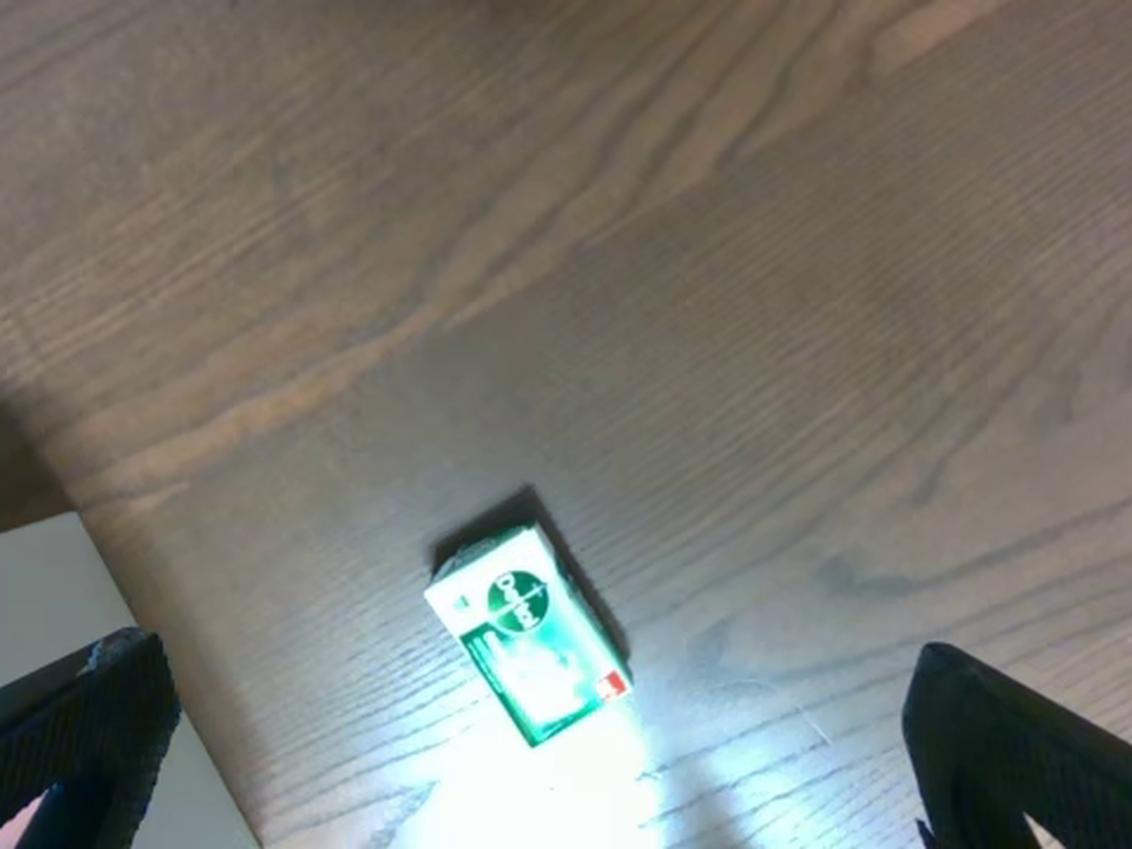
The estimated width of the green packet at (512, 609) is 53 mm.
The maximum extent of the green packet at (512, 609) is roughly 88 mm.
